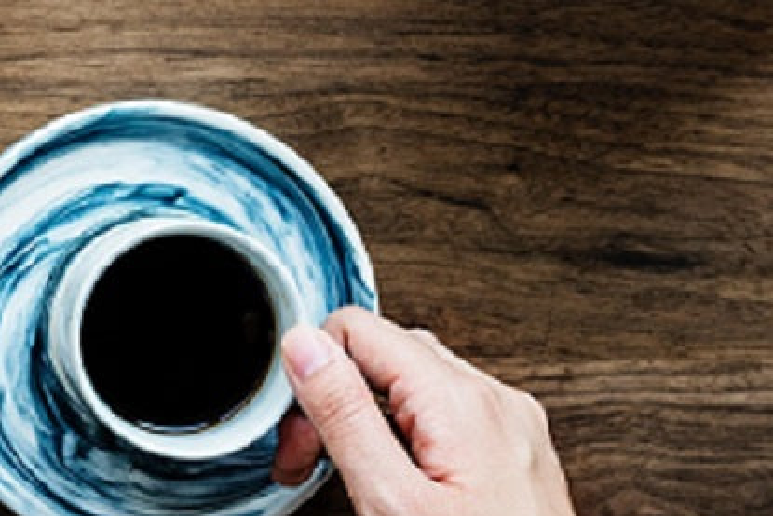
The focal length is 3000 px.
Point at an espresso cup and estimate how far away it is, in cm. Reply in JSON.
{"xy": [174, 338], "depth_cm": 86.1}
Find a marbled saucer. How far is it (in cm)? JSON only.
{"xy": [27, 274], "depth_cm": 89.0}
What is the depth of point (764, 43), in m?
0.947
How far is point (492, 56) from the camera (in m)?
0.940
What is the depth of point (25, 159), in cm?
90.6
